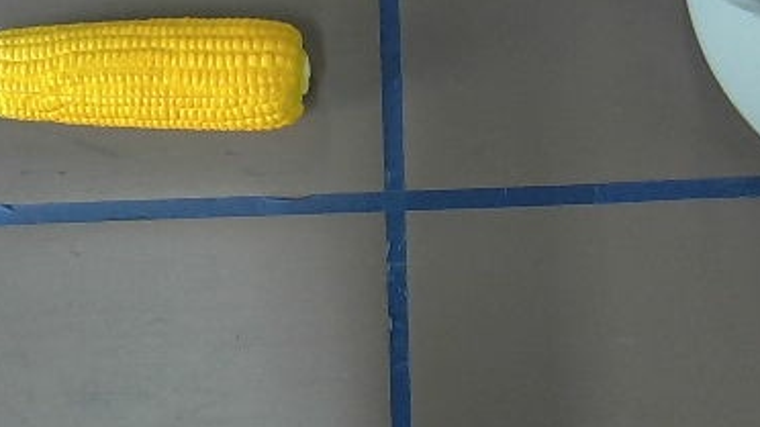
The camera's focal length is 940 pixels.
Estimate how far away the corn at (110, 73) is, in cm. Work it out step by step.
Actual size ≈ 4.7 cm
Edge pixels: (110, 21), (110, 125)
Apparent size = 125 − 21 = 104 px
Distance = focal length × actual size / apparent size = 940 × 4.7 / 104 = 42.5 cm
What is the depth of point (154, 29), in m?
0.425
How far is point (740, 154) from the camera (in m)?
0.460
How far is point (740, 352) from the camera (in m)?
0.463
